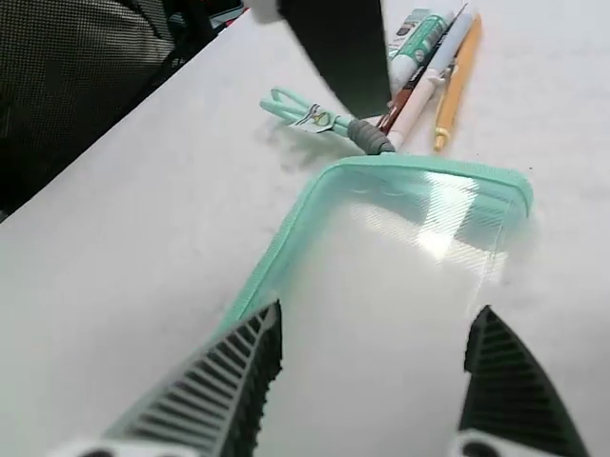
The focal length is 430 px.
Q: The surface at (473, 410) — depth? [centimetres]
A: 9.2 centimetres
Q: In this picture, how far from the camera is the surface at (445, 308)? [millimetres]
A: 210 millimetres
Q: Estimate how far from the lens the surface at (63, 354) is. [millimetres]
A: 276 millimetres
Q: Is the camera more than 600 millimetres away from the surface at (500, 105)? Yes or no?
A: no
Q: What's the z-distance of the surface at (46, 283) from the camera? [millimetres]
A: 312 millimetres
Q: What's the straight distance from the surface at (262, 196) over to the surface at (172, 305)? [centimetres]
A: 8.9 centimetres
